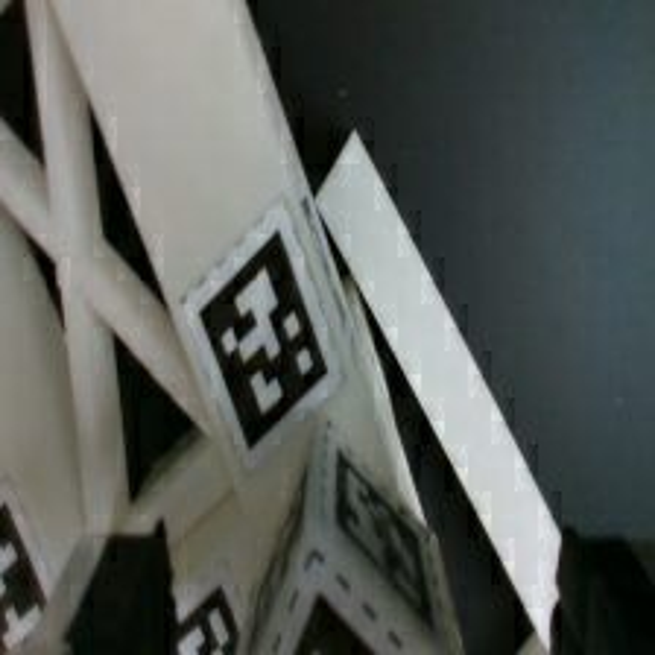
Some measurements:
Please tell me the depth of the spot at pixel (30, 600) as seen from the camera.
11.1 cm
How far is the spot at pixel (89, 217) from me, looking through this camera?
11.3 cm
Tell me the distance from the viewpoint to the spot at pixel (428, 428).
20.1 cm
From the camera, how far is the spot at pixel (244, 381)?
10.3 cm
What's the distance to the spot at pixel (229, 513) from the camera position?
11.0 cm
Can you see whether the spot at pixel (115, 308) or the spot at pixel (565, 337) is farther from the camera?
The spot at pixel (565, 337)
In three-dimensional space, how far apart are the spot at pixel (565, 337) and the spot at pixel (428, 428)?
6.2 cm
